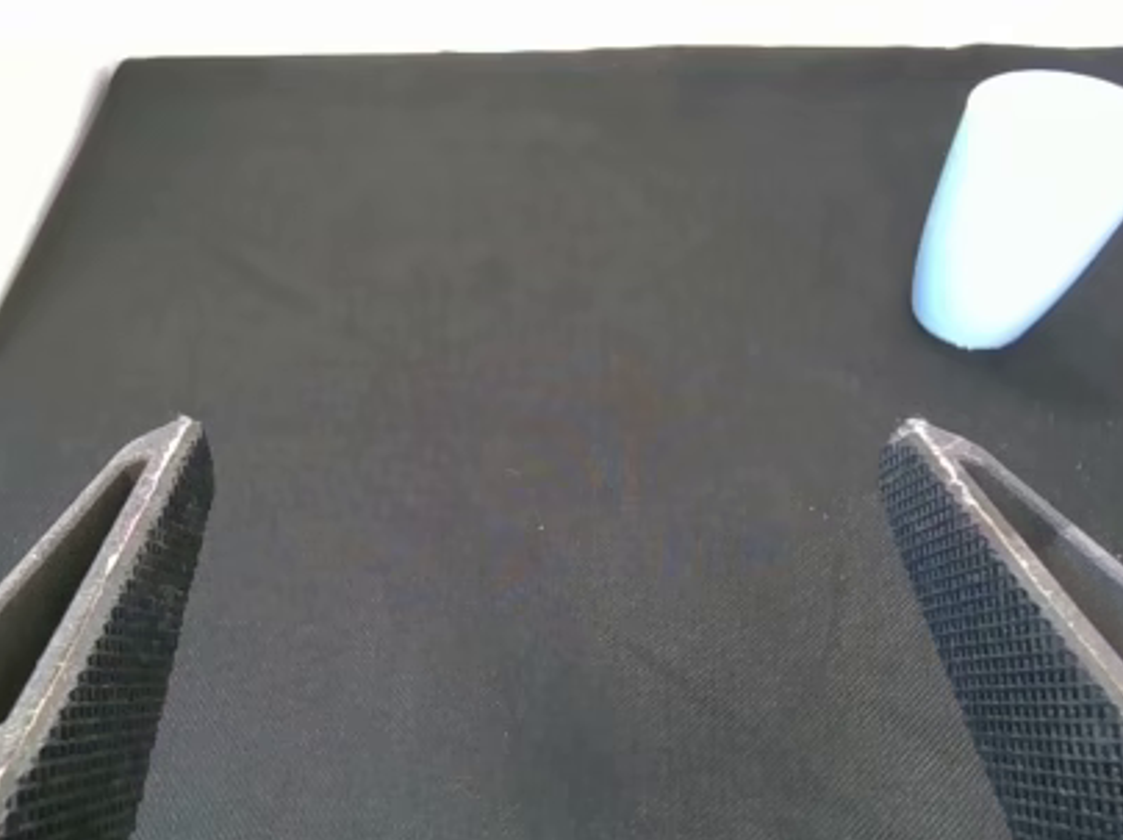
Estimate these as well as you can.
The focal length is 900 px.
The width of the blue cup at (1030, 209) is 7.4 cm.
